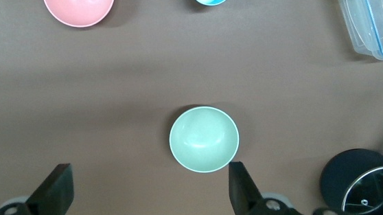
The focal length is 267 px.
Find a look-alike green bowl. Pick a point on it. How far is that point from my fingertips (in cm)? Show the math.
Where the fingertips would meet: pixel (151, 165), depth ≈ 16.4 cm
Look-alike green bowl: pixel (204, 139), depth ≈ 56.5 cm
Forward = object depth - fingertip depth = 56.5 - 16.4 = 40.1 cm
Right of the fingertips ≈ 8.5 cm
Down from the fingertips ≈ 8.9 cm
Total distance = √(forward² + right² + down²) = √(40.1² + 8.5² + 8.9²) = 41.9 cm
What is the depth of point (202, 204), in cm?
59.1
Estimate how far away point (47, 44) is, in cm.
55.2
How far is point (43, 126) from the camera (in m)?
0.576
